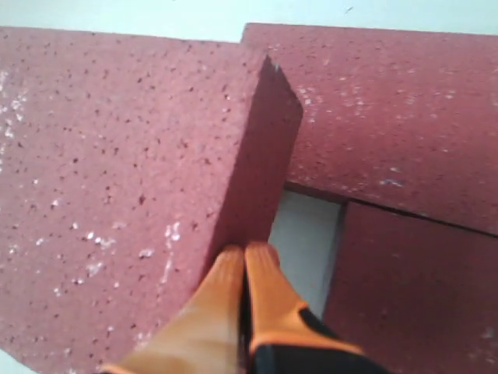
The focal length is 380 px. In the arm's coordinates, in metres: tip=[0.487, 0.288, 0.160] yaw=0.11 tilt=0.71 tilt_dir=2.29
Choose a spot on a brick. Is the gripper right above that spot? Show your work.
Brick: at (148, 146)
Going straight down, the gripper lands at: (337, 265)
Error right in the picture ≈ -0.028 m
Error up in the picture ≈ 0.039 m
Picture right, in the arm's axes = (cos(yaw), sin(yaw)) = (cos(0.11), sin(0.11)) = (0.994, 0.110)
Picture up, in the arm's axes = (-sin(yaw), cos(yaw)) = (-0.110, 0.994)
Move = error right × picture right + error up × picture up = -0.028 × (0.994, 0.110) + 0.039 × (-0.110, 0.994) = (-0.032, 0.036) m
Goal = tip + move = (0.487, 0.288) + (-0.032, 0.036) = (0.455, 0.324) m
Distance to move = √((-0.032)² + 0.036²) = 0.048 m
Lined up (within 0.02 m)? 0.048 ≥ 0.02, so no
